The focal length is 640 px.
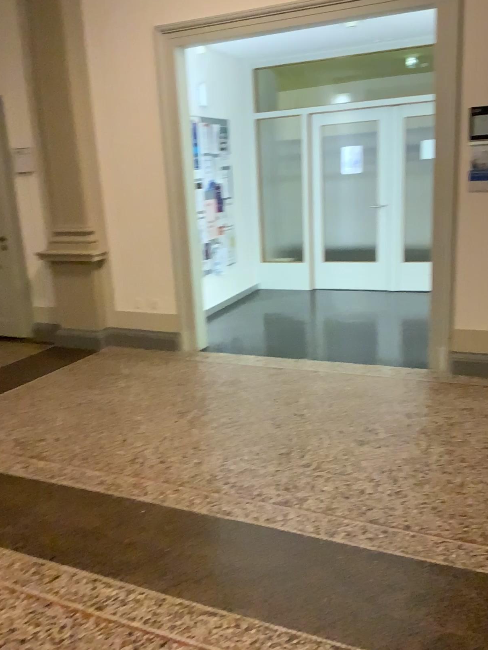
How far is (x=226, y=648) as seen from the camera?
2.06 m

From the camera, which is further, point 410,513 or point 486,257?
point 486,257

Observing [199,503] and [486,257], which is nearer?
[199,503]

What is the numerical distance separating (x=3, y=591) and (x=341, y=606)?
1255mm

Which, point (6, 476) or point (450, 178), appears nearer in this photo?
point (6, 476)

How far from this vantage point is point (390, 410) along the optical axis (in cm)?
398

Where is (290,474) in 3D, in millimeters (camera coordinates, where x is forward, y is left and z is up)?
(3230, -232, -750)

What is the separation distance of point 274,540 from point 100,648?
2.77ft

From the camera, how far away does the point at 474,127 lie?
167 inches

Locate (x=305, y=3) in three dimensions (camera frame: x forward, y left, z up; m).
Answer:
(4.31, -0.41, 2.14)

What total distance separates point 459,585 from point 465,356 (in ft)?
8.05

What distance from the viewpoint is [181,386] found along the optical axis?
4632 millimetres

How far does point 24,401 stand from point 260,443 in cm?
184

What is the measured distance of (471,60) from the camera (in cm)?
412

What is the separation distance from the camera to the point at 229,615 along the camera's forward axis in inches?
86.9

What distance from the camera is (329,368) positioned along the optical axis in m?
4.86

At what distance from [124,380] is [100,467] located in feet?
4.80

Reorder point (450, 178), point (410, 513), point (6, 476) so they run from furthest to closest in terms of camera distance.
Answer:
point (450, 178)
point (6, 476)
point (410, 513)

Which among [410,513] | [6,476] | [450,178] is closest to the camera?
[410,513]

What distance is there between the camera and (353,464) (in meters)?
3.29

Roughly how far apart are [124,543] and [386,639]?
114 cm

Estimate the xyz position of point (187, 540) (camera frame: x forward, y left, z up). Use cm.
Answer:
(268, 24, -90)

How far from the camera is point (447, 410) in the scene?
3925 mm
